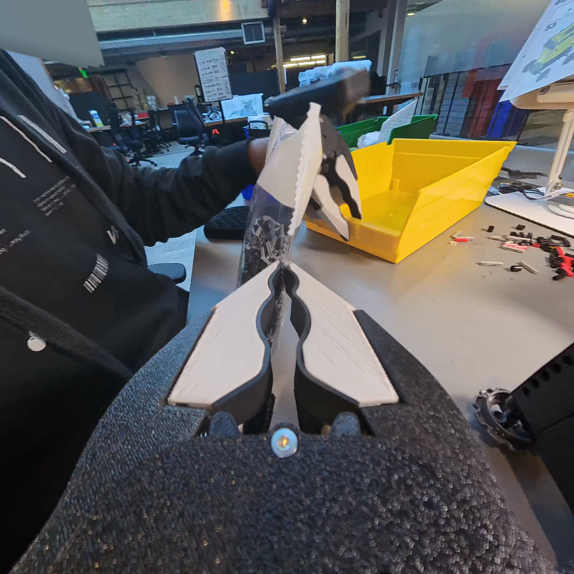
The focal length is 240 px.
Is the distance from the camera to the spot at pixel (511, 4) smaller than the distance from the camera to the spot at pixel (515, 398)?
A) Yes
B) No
B

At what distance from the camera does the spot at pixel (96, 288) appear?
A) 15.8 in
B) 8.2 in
B

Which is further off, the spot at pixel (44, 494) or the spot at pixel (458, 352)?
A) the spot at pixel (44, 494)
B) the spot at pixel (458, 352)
B

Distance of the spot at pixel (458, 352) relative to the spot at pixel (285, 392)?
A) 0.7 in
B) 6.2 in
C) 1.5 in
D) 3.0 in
B

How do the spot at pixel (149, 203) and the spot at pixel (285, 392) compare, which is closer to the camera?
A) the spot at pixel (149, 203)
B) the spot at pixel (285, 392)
B

